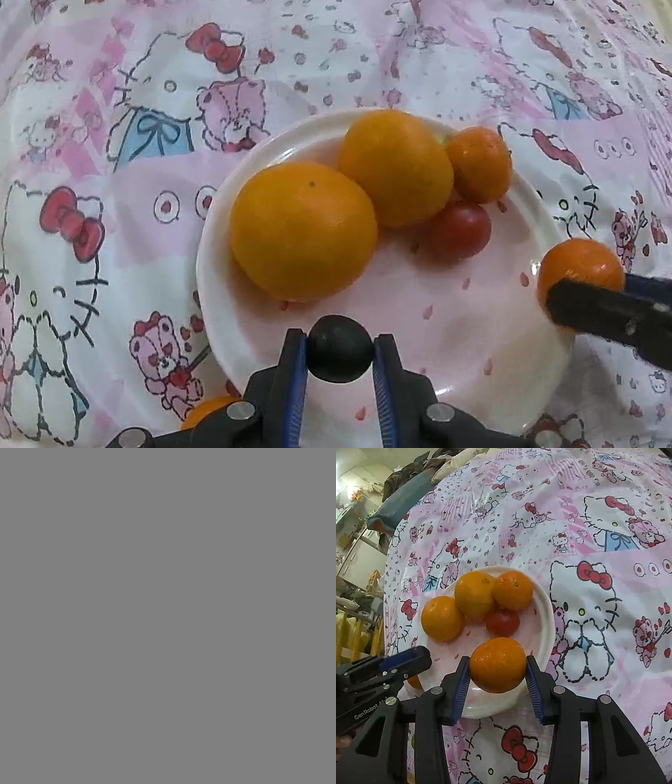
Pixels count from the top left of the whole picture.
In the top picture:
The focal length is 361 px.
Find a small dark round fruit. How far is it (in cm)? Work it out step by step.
Position in the image: (340, 358)
Edge pixels: (340, 315), (340, 384)
Size in pixels = 384 - 315 = 69 px
Physical size ≈ 2.3 cm
Depth = focal length * physical size / size in pixels = 361 * 2.3 / 69 = 12.0 cm
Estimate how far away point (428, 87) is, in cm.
23.7
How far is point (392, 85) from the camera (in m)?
0.234
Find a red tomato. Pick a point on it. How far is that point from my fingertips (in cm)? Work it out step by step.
Where the fingertips would meet: pixel (337, 346), depth ≈ 13.1 cm
Red tomato: pixel (460, 230), depth ≈ 18.1 cm
Ahead = object depth - fingertip depth = 18.1 - 13.1 = 5.0 cm
Right of the fingertips ≈ 6.5 cm
Down from the fingertips ≈ -4.7 cm
Straight-line distance = sqrt(ahead^2 + right^2 + down^2) = sqrt(5.0^2 + 6.5^2 + (-4.7)^2) = 9.5 cm
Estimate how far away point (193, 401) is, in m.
0.146
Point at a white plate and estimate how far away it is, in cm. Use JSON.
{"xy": [459, 340], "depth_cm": 17.9}
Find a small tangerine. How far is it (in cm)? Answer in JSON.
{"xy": [478, 164], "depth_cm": 17.6}
